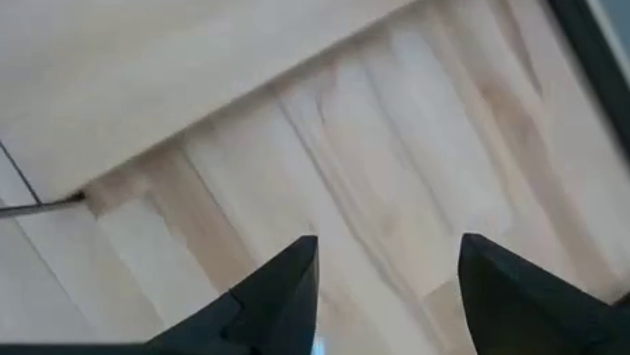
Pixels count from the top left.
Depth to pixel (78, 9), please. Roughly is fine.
Approx. 0.29 metres
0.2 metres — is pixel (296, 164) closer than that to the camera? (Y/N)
N
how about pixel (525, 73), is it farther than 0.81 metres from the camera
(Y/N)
N
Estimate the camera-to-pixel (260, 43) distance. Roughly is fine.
Approx. 0.31 metres
